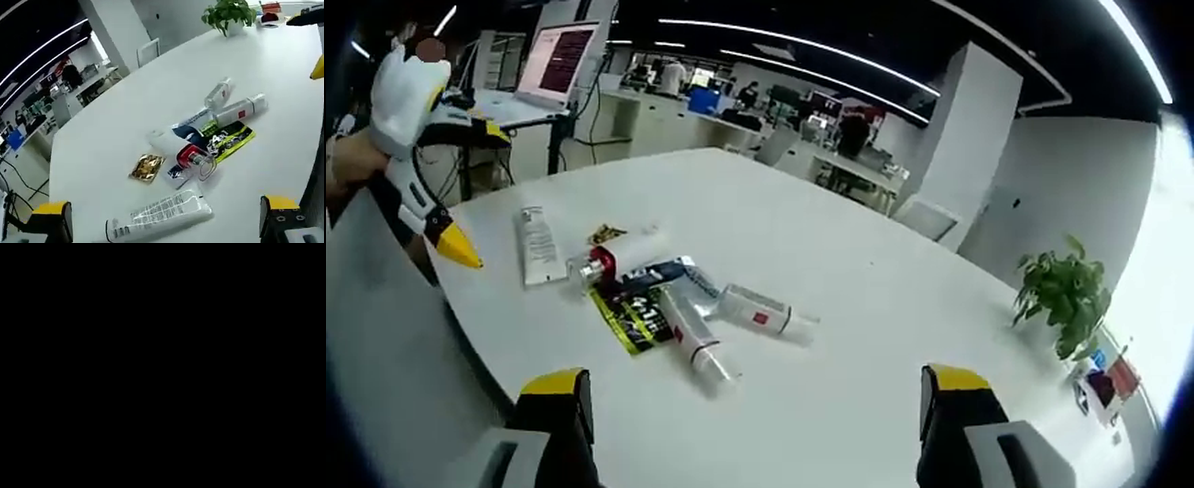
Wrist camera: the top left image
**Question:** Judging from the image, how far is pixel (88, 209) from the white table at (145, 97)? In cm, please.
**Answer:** 46.1 centimeters

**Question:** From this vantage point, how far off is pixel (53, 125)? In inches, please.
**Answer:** 91.6 inches

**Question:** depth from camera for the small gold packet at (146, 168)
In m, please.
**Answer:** 0.309 meters

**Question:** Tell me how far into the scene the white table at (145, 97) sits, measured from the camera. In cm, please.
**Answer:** 63.1 centimeters

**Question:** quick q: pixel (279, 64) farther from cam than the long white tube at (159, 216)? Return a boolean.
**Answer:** True

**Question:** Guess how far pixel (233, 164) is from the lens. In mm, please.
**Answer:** 228 millimeters

